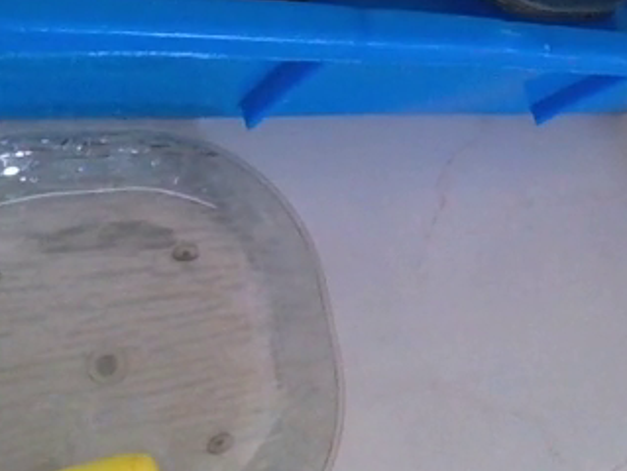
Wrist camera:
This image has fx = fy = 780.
Please report the distance between the lens and the tabletop near (586,324). Answer in centimetres. 35.9
Could you estimate how far the point at (248,193) is from the camera (centimetres)? 29.3
Tell me the distance from the camera to the point at (435,212). Answer in centimetres. 33.2
